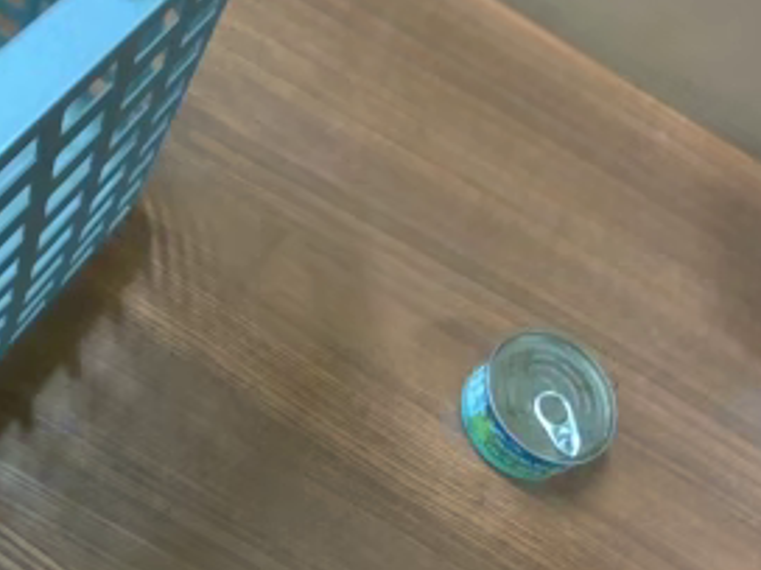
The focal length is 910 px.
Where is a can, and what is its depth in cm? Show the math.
Pixel: (535, 398)
Opposite edges: (488, 462), (595, 355)
Span in the image = sqrt((595 - 488)^2 + (462 - 355)^2) = 151 px
Physical span: about 8.4 cm
Depth = focal length * physical span / span in the image = 910 * 8.4 / 151 = 50.6 cm
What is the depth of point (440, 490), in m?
0.47
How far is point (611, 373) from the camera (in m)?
0.53
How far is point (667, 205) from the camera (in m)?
0.61
